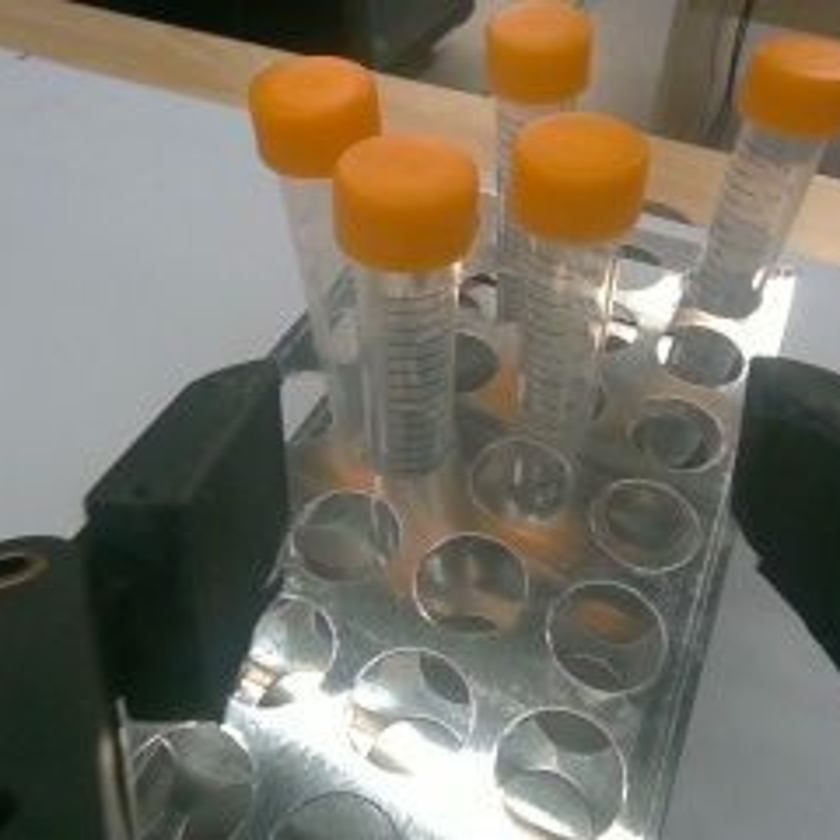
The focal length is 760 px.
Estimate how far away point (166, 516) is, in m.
0.069
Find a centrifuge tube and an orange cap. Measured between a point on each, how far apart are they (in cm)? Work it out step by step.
Centrifuge tube: pixel (404, 176), depth ≈ 11.5 cm
Orange cap: pixel (313, 96), depth ≈ 11.9 cm
Difference across the image ≈ 2.0 cm
Depth difference = 11.9 − 11.5 = 0.4 cm
Distance = √(difference across the image² + depth difference²) = √(2.0² + 0.4²) = 2.0 cm
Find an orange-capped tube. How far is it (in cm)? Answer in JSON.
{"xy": [537, 36], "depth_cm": 14.3}
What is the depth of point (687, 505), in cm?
13.7
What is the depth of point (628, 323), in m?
0.170
